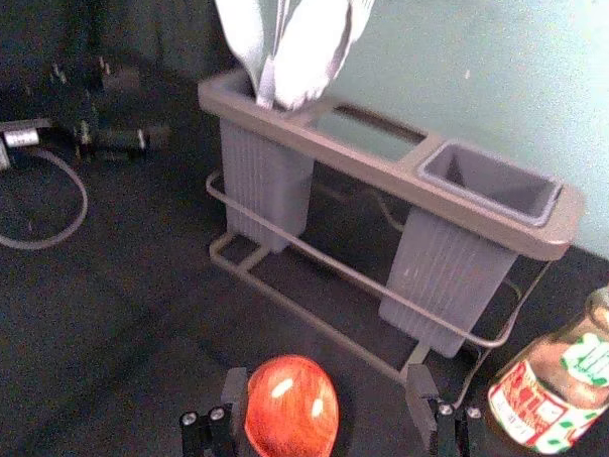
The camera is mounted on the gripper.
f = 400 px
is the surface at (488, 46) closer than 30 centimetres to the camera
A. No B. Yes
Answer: A.
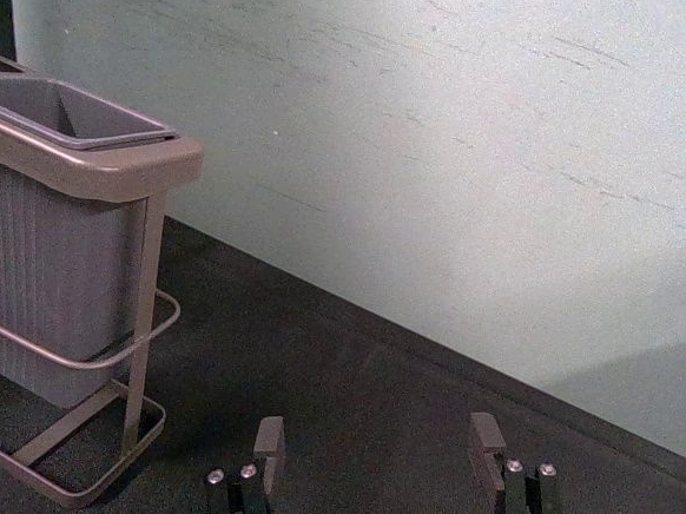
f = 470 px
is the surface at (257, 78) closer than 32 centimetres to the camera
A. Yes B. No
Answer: B.
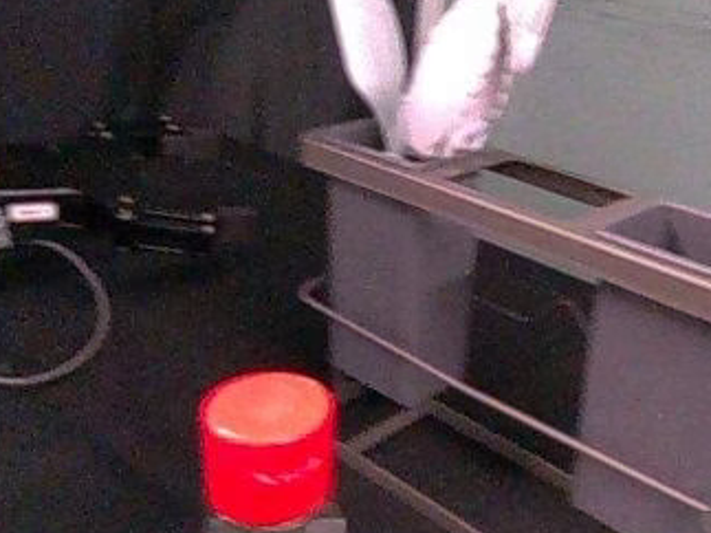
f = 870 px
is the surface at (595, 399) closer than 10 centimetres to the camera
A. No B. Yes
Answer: A.
